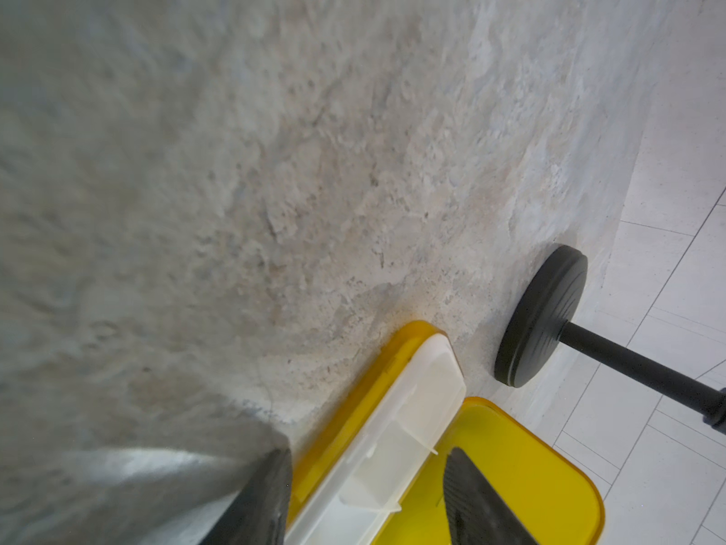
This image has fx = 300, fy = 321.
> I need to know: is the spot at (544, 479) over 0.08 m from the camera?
Yes
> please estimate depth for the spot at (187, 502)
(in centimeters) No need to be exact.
Approximately 7 cm.
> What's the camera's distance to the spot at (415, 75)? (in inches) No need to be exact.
Maybe 3 in.
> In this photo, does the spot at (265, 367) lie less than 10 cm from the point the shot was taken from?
Yes
